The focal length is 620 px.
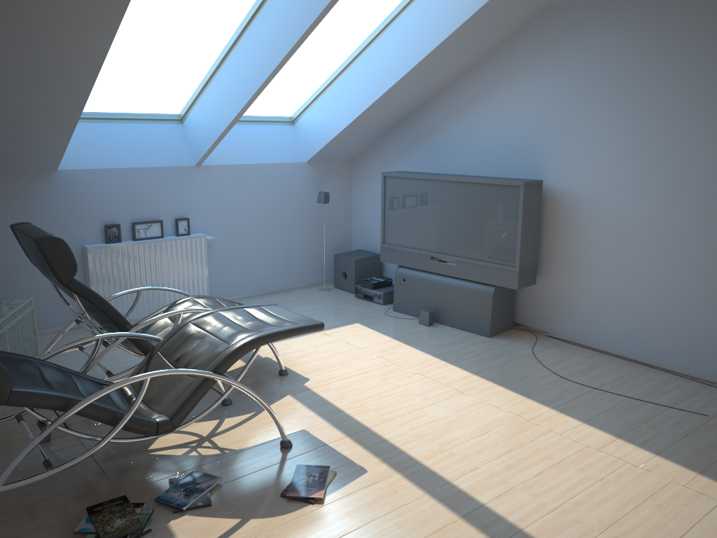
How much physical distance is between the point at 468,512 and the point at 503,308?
117 inches

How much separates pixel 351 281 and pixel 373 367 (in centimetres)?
236

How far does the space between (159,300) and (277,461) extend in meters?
3.24

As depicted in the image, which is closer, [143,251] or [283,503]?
[283,503]

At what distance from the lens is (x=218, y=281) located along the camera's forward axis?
682 centimetres

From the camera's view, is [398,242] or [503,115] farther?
[398,242]

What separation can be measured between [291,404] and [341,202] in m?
3.83

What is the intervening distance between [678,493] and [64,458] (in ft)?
11.2

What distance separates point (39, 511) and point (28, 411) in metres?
0.62

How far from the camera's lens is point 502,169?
5.95 meters

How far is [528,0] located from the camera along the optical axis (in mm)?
5181

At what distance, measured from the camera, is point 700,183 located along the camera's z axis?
15.0 feet

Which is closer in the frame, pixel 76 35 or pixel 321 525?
pixel 321 525

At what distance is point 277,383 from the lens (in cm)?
468

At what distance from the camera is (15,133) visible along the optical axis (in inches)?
189

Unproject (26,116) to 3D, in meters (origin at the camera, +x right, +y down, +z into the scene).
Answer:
(-2.48, -1.14, 4.64)

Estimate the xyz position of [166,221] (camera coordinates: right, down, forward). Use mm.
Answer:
(-1954, -482, 6336)

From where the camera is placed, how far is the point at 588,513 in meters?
3.10

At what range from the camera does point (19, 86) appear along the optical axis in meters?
4.26

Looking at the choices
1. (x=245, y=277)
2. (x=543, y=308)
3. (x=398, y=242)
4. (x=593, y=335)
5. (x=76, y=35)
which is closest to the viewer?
(x=76, y=35)

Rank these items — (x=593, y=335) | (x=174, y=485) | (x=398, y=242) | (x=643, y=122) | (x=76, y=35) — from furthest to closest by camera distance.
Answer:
(x=398, y=242)
(x=593, y=335)
(x=643, y=122)
(x=76, y=35)
(x=174, y=485)

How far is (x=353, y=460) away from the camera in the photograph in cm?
359

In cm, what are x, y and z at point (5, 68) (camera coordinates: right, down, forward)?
(-229, -130, 403)
